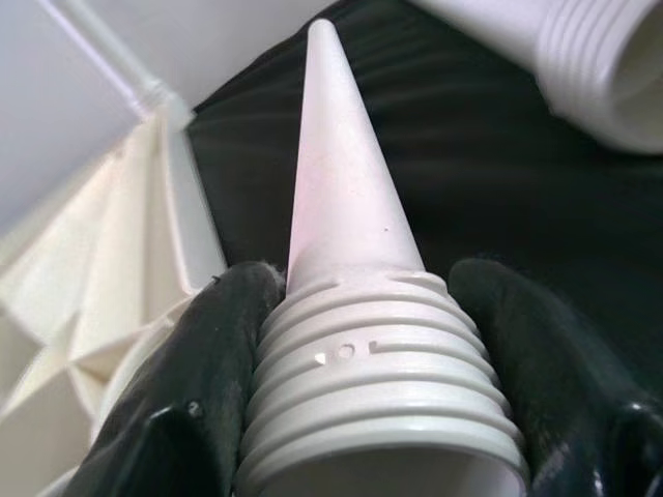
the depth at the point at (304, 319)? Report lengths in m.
Roughly 0.075 m from the viewpoint.

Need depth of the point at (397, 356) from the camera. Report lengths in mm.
63 mm.

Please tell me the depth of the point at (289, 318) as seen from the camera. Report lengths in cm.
Depth: 7.6 cm.

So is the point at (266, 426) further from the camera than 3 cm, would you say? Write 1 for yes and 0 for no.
1

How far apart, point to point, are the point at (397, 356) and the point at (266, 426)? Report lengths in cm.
They're about 2.2 cm apart.

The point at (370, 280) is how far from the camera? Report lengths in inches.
3.1 in.

